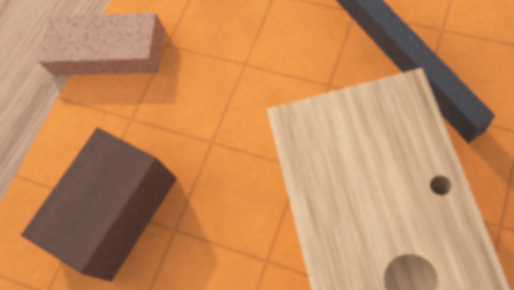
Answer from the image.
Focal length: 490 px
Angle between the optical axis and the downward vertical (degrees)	25
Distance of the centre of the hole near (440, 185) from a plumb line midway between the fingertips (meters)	0.078
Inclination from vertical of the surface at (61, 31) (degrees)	90
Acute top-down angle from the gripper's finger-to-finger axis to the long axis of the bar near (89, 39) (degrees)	3
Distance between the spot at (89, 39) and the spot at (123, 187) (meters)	0.110
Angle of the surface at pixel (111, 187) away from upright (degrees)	90
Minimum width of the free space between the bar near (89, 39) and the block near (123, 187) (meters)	0.051
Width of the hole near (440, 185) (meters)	0.008
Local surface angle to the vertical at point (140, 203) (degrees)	0
